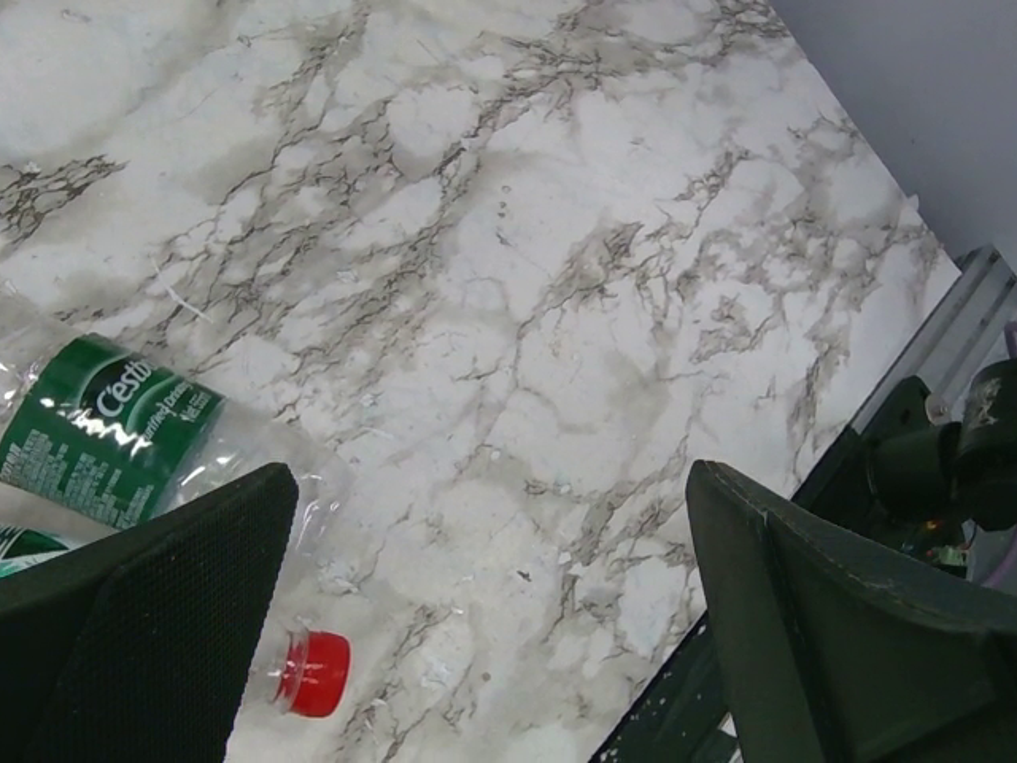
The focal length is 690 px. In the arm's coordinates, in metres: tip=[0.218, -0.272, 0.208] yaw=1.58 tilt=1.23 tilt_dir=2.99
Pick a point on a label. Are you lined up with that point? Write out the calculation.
Label: at (112, 422)
Going straight down, the gripper lands at: (325, 554)
Offset right in the image ~ -0.089 m
Offset up in the image ~ 0.037 m
Image right, in the arm's axes = (cos(yaw), sin(yaw)) = (cos(1.58), sin(1.58)) = (-0.009, 1.000)
Image up, in the arm's axes = (-sin(yaw), cos(yaw)) = (-1.000, -0.009)
Move = offset right * image right + offset up * image up = -0.089 * (-0.009, 1.000) + 0.037 * (-1.000, -0.009) = (-0.036, -0.089) m
Goal = tip + move = (0.218, -0.272) + (-0.036, -0.089) = (0.182, -0.361) m
Length of the move = sqrt((-0.036)**2 + (-0.089)**2) = 0.096 m
Lined up (within 0.02 m)? 0.096 >= 0.02, so no
